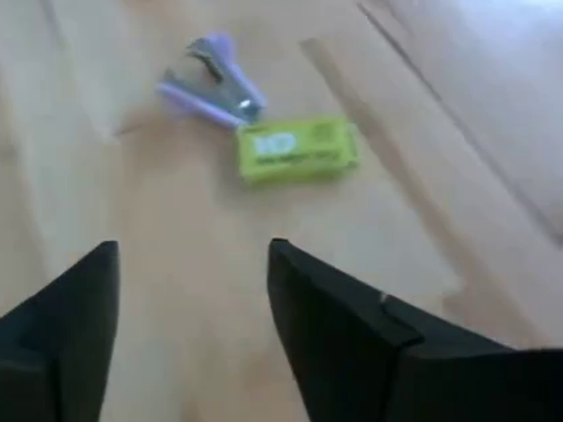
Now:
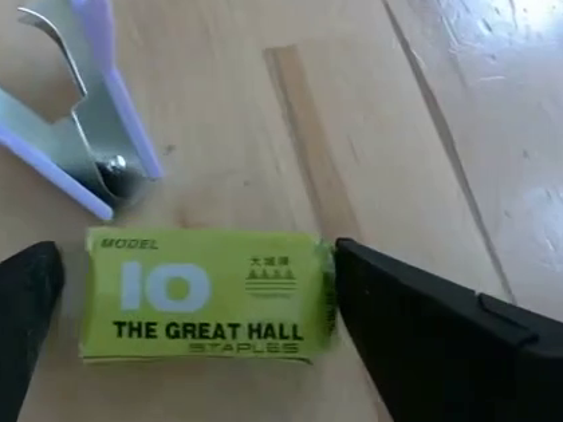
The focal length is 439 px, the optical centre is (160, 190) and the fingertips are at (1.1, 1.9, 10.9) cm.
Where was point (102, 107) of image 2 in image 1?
[232, 81]
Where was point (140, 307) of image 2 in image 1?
[265, 153]
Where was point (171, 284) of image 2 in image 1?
[278, 142]
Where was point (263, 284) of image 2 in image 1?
[320, 136]
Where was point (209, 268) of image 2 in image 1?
[294, 133]
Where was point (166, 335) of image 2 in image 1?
[279, 162]
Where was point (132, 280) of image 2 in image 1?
[259, 143]
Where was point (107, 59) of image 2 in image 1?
[230, 61]
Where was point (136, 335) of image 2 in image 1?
[266, 163]
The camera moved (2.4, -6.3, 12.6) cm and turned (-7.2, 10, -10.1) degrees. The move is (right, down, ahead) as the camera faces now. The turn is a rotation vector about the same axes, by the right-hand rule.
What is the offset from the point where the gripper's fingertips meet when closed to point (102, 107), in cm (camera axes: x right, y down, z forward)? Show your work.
Same point in image 1: (232, 81)
Lens distortion: small
Without the rotation = (232, 81) rotated by (7.2, -10, 10.1) degrees = (180, 31)
Parallax in x = 180 - 102 = 78 px
Pixels from centre = 180 - 160 = 20 px
Depth = (focal length * move right - pixels from centre * move ahead) / parallax = (439 * 2.4 - 20 * 12.6) / 78 = (1053.6 - 252) / 78 = 801.6 / 78 = 10.3 cm
Right of the camera = (x - centre x) * depth / focal length = (102 - 160) * 10.3 / 439 = -1.4 cm
Down from the camera = (y - centre y) * depth / focal length = (107 - 190) * 10.3 / 439 = -1.9 cm
Offset = (right, down, depth) - fingertips = (-1.4, -1.9, 10.3) - (1.1, 1.9, 10.9) = (-2.5, -3.8, -0.6) cm
Is that point where the fingertips would close? no
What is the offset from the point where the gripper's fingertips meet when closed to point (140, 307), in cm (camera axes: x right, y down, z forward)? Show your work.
Same point in image 1: (265, 153)
Lens distortion: small
Without the rotation = (265, 153) rotated by (7.2, -10, 10.1) degrees = (197, 111)
Parallax in y = 111 - 307 = -196 px
Pixels from centre = 111 - 190 = -79 px
Depth = (focal length * move down - pixels from centre * move ahead) / parallax = (439 * (-6.3) - (-79) * 12.6) / (-196) = (-2765.7 - (-995.4)) / (-196) = -1770.3 / (-196) = 9.0 cm
Right of the camera = (x - centre x) * depth / focal length = (140 - 160) * 9.0 / 439 = -0.4 cm
Down from the camera = (y - centre y) * depth / focal length = (307 - 190) * 9.0 / 439 = 2.4 cm
Offset = (right, down, depth) - fingertips = (-0.4, 2.4, 9.0) - (1.1, 1.9, 10.9) = (-1.5, 0.5, -1.9) cm
Is that point where the fingertips would close? yes
